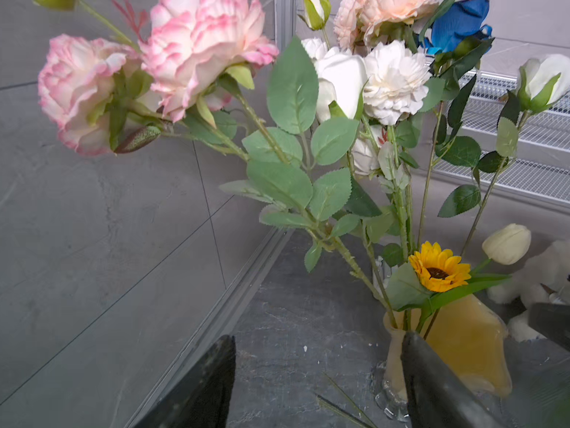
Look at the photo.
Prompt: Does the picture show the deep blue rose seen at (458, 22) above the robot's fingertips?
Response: Yes.

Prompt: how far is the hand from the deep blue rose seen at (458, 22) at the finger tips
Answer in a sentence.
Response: The deep blue rose seen at (458, 22) lies roughly 30.6 cm from the fingertips.

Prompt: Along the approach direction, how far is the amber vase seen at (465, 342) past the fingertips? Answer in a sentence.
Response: To be level with the amber vase seen at (465, 342), the gripper must still advance 14.9 cm.

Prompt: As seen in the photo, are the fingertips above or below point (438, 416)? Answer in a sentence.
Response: In the photo, the fingertips are above point (438, 416).

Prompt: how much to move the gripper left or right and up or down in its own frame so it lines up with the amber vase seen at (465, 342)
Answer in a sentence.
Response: Move the gripper 19.1 cm to the right and 19.8 cm down.

